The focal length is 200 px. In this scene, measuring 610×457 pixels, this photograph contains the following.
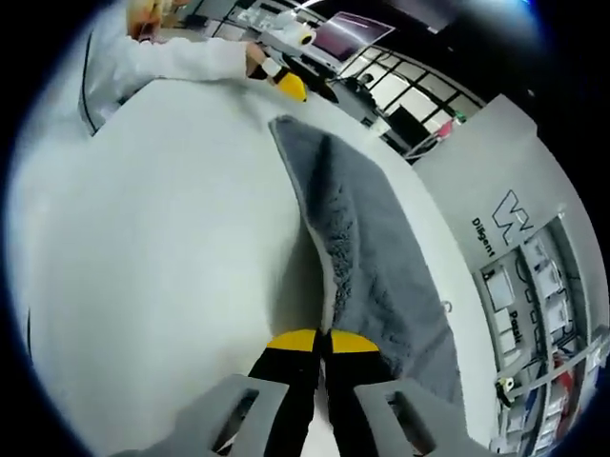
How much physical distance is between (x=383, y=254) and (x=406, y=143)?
286.0 centimetres

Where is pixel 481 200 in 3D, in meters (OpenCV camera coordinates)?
(2.081, -0.479, 1.866)

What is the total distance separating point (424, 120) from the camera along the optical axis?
2930 mm

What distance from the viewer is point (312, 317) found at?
0.143 metres

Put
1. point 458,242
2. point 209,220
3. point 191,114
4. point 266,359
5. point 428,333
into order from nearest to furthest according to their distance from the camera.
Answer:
point 266,359
point 209,220
point 191,114
point 428,333
point 458,242

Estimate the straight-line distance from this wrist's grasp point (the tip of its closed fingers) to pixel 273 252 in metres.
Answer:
0.068

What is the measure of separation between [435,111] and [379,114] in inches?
62.04

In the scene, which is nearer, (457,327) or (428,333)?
(428,333)

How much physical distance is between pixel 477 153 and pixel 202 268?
2985mm

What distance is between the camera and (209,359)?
8.5cm

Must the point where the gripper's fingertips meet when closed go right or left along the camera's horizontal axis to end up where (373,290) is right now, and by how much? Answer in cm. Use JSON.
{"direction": "right", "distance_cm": 4.8}

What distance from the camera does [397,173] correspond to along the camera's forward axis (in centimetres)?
62.8

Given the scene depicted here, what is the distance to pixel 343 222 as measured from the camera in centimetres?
20.6

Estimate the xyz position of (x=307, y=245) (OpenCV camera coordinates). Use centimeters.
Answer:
(-0.8, 0.6, 17.8)

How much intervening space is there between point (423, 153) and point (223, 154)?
9.238 feet

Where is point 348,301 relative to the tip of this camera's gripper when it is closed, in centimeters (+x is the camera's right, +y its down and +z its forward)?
(1.6, -0.2, 3.6)

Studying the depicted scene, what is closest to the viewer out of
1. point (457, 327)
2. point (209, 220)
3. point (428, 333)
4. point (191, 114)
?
point (209, 220)

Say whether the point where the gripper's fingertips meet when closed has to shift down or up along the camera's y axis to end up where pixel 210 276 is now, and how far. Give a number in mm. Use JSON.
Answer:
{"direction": "up", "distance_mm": 31}

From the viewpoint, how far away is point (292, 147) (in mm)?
254

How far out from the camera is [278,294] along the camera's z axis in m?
0.137

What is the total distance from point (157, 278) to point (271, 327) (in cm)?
7.8

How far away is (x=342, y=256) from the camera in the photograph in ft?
0.604

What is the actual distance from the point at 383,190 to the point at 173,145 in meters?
0.365

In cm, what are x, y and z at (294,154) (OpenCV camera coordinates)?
(-2.8, -11.0, 24.8)

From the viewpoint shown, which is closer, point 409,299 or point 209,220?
point 209,220

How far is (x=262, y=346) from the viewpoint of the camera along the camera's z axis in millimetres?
110

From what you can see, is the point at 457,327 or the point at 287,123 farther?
the point at 457,327
